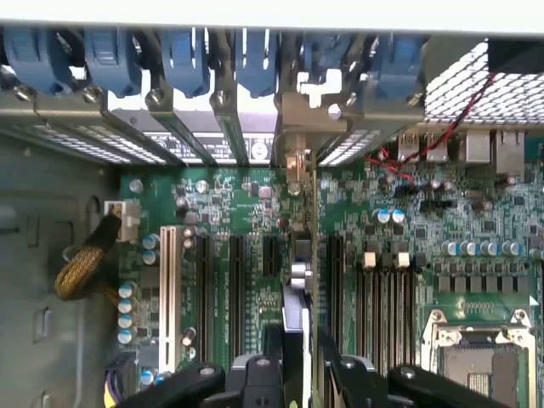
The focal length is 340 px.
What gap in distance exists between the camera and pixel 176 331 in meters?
0.202

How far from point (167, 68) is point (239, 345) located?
0.172 meters

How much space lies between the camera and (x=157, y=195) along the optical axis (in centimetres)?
21.3

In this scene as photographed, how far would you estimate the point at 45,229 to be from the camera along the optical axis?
152 millimetres

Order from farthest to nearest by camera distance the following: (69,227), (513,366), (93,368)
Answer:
(513,366) > (93,368) > (69,227)

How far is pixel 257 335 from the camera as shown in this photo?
0.694 feet

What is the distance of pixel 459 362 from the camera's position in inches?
8.39

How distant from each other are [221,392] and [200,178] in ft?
0.483

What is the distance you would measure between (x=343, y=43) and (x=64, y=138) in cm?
11.4

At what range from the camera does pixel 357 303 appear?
8.42 inches

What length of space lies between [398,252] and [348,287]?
0.039 m

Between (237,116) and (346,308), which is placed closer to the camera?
(237,116)

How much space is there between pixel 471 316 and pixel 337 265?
96 millimetres

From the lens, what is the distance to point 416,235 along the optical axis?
0.216 metres

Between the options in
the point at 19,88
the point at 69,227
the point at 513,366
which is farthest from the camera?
the point at 513,366

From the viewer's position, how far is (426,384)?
0.084 meters

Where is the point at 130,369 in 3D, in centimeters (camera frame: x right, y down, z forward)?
(-8.4, 9.6, 19.7)

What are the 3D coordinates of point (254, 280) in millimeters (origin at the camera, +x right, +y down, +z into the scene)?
(-11, 46, 213)

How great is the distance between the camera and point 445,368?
0.213m

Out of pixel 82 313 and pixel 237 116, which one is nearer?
pixel 237 116

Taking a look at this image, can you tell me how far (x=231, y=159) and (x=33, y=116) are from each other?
0.104 meters

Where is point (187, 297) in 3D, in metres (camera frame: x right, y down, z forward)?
(-0.053, 0.056, 0.210)
